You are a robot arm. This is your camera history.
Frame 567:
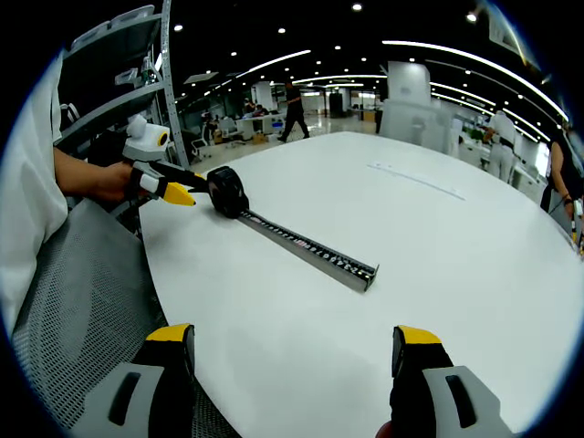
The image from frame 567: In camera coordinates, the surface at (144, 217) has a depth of 16.5 inches.
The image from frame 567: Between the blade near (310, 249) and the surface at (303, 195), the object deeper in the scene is the surface at (303, 195).
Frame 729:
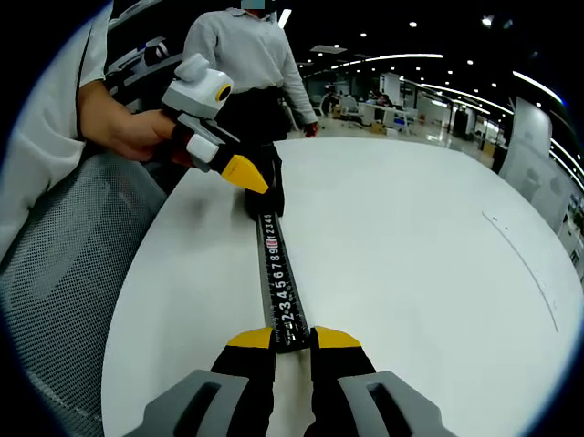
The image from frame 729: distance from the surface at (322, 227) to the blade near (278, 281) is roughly 3.9 inches
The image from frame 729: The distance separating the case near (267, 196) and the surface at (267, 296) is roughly 4.9 inches.
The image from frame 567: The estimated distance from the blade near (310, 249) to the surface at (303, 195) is 6.7 inches.
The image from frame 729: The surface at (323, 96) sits 175.5 inches from the camera.
